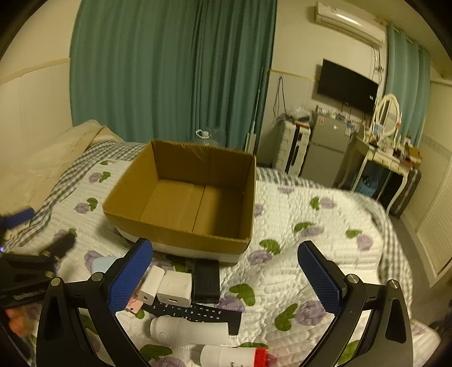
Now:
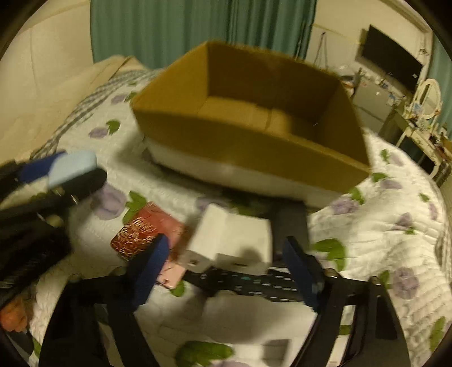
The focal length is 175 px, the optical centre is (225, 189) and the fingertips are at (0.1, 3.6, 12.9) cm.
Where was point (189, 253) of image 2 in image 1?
[142, 293]
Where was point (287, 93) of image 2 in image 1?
[215, 174]
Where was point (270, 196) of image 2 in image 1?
[195, 258]
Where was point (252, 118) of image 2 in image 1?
[188, 200]
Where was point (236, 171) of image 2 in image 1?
[167, 247]
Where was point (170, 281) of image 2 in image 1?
[134, 309]
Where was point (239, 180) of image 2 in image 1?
[171, 250]
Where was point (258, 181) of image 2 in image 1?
[183, 251]
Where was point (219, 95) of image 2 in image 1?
[166, 179]
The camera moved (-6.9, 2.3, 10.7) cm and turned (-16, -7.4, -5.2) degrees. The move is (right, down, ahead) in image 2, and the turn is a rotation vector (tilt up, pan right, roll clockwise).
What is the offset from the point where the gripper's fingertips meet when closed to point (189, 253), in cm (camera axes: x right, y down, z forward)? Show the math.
In image 1: (142, 293)
Lens distortion: too large to triangulate
Estimated depth ≈ 12.1 cm
Right of the camera ≈ -2.7 cm
Down from the camera ≈ 4.7 cm
Offset = (right, down, depth) − fingertips = (-2.7, 4.7, 12.1) − (0.1, 3.6, 12.9) = (-2.8, 1.1, -0.8) cm
Between the fingers? maybe
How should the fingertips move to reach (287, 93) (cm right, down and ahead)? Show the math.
In image 1: (215, 174)
Lens distortion: too large to triangulate
Estimated depth ≈ 24.2 cm
Right of the camera ≈ 10.1 cm
Down from the camera ≈ -15.8 cm
Offset = (right, down, depth) − fingertips = (10.1, -15.8, 24.2) − (0.1, 3.6, 12.9) = (10.0, -19.4, 11.3) cm
Between the fingers? no
